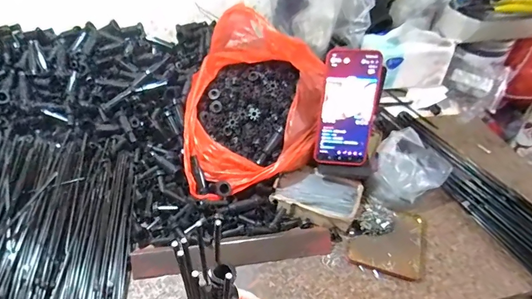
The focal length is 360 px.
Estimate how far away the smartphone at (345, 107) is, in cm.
54.0
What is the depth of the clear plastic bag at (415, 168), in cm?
57.4
